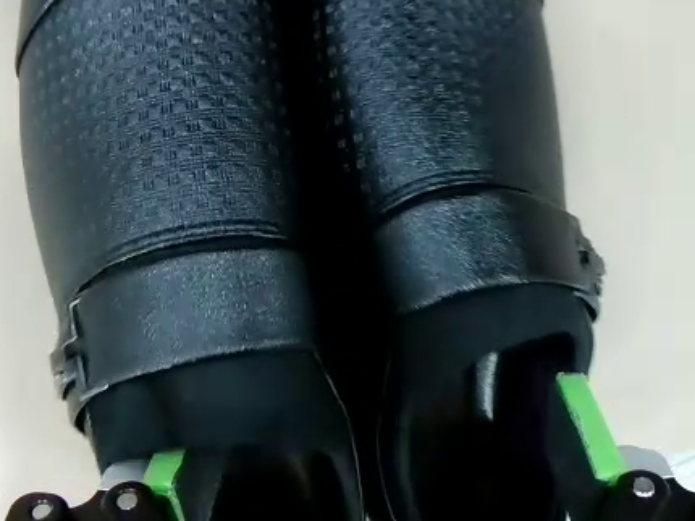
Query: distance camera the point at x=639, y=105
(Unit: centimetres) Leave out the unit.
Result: 22.1
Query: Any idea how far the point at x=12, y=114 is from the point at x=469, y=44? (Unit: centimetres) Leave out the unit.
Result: 15.1
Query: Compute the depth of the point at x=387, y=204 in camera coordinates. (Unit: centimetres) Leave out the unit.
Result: 13.3
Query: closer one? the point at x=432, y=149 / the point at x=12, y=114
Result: point at x=432, y=149
